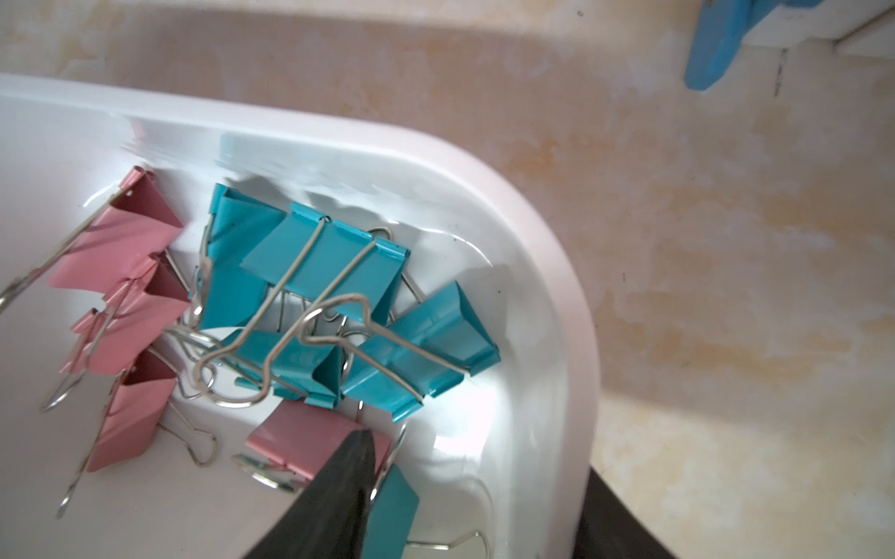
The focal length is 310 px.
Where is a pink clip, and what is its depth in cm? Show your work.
Pixel: (138, 226)
Opposite edges: (84, 289), (160, 195)
Apparent span = √((160 − 84)² + (289 − 195)²) = 121 px
True span ≈ 5.3 cm
Depth = focal length × true span ÷ apparent span = 310 × 5.3 ÷ 121 = 13.6 cm
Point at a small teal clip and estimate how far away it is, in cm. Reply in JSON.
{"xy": [244, 222], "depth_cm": 13.0}
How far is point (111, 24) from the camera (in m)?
0.16
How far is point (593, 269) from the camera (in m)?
0.13
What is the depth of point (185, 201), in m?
0.15
